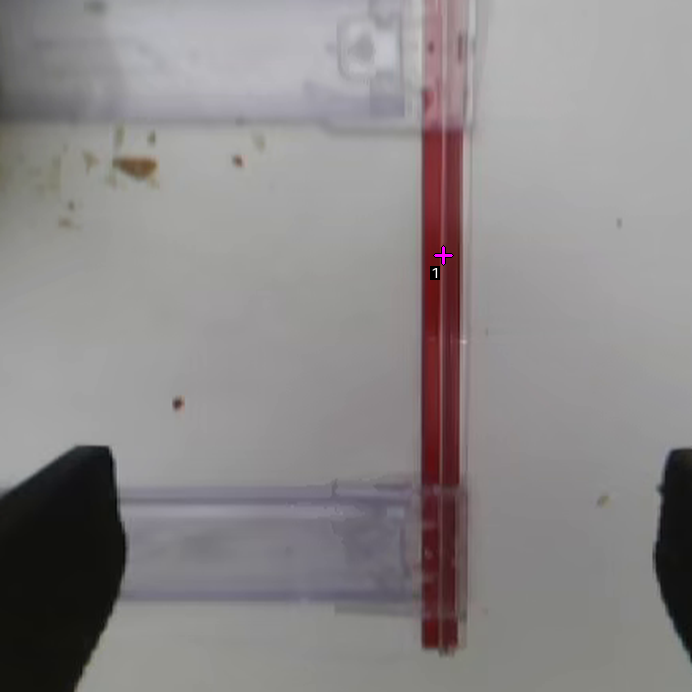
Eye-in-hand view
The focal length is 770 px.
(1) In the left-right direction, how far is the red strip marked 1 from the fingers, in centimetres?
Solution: Right by 1.4 centimetres.
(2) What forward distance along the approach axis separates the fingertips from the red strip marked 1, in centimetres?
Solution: About 8.7 centimetres.
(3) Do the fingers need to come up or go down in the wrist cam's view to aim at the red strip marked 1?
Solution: Up.
